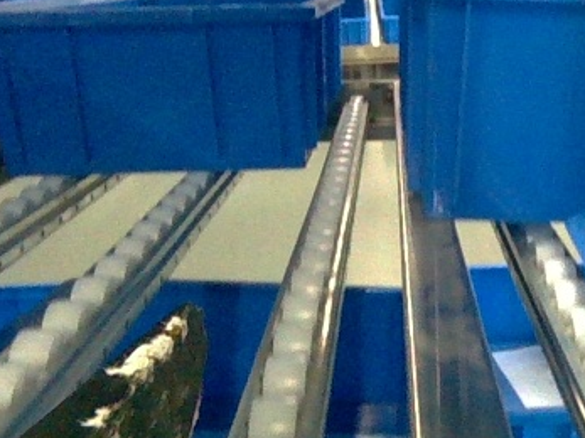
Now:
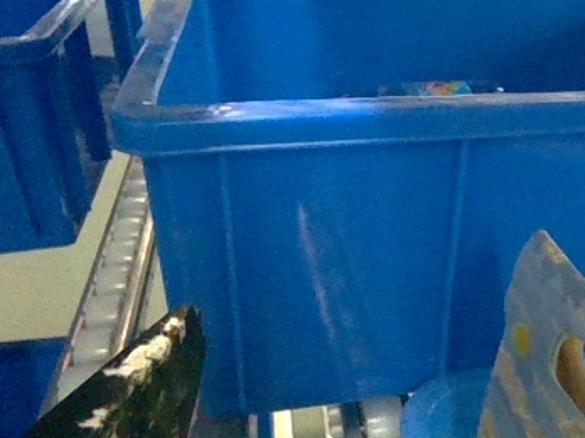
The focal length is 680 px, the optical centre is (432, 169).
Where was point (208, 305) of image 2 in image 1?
[442, 120]
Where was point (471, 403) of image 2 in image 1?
out of view
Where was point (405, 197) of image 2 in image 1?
[578, 52]
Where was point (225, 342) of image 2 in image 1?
[448, 153]
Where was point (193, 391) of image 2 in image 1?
on the gripper
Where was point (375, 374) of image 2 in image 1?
[546, 200]
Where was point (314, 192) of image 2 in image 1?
[520, 40]
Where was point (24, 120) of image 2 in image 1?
[287, 69]
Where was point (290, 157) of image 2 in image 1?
[509, 12]
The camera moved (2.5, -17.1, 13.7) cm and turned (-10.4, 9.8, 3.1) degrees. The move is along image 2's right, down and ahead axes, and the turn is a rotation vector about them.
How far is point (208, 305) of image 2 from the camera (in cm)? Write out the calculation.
Match in image 1: (442, 120)
Lens distortion: small
With the camera's turn undone = (442, 120) rotated by (10.4, -9.8, -3.1) degrees = (317, -6)
Shift in y = -6 - 305 = -311 px
Pixels from centre = -6 - 169 = -175 px
Depth = (focal length * move down - pixels from centre * move ahead) / shift = (680 * (-17.1) - (-175) * 13.7) / (-311) = (-11628 - (-2397.5)) / (-311) = -9230.5 / (-311) = 29.7 cm
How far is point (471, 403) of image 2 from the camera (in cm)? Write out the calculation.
Match in image 1: out of view, so can't triangulate
Depth: about 34.3 cm
